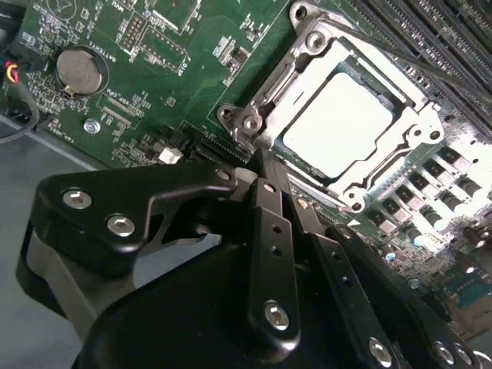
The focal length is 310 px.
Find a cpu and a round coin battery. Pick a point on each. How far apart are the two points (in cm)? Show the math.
Cpu: at (337, 127), depth: about 15.1 cm
Round coin battery: at (79, 71), depth: about 14.0 cm
Difference in the image plane: about 12.6 cm
Depth difference = 15.1 - 14.0 = 1.1 cm
Straight-line distance = sqrt(difference in the image plane^2 + depth difference^2) = sqrt(12.6^2 + 1.1^2) = 12.6 cm
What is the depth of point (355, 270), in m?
0.105
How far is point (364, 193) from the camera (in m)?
0.174
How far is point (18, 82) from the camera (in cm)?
12.9
